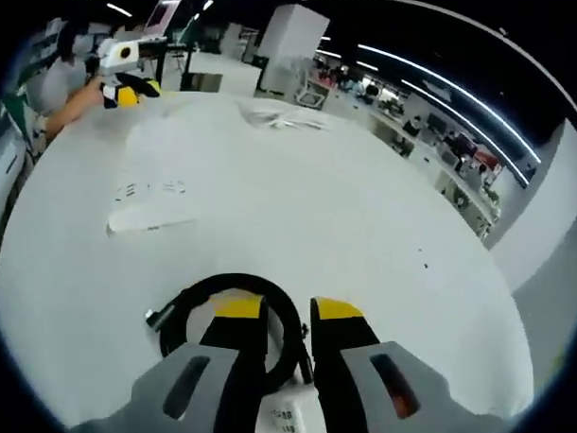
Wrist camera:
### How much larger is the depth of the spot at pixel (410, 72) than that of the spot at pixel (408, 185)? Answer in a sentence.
The spot at pixel (410, 72) is farther by 2.887 meters.

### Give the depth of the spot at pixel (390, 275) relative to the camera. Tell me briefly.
Somewhere near 0.227 meters.

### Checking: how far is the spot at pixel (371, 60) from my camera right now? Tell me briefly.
Depth: 3.748 meters.

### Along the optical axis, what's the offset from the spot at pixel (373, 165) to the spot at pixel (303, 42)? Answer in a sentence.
Depth difference is 2.662 meters.

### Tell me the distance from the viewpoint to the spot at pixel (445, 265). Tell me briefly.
About 0.297 meters from the camera.

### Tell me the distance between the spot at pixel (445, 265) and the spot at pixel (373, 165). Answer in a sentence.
They're about 0.319 meters apart.

